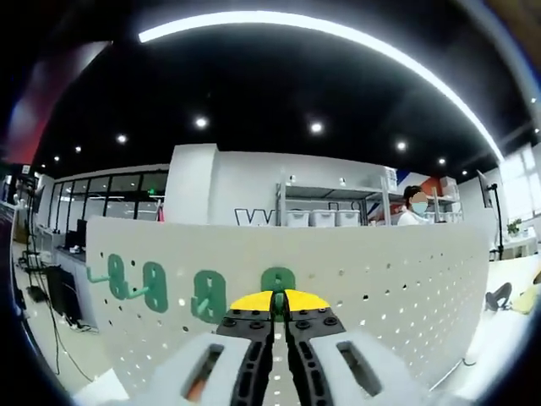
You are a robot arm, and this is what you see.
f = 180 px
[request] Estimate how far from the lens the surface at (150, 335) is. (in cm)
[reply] 10.2 cm.
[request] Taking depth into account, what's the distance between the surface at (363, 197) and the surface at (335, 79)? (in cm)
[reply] 177.5 cm.
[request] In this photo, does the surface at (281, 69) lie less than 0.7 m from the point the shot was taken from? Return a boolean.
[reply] False
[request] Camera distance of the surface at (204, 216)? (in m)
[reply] 2.245 m.
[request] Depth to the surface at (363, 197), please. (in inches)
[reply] 101.1 in.
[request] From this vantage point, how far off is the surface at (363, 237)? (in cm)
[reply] 13.8 cm.
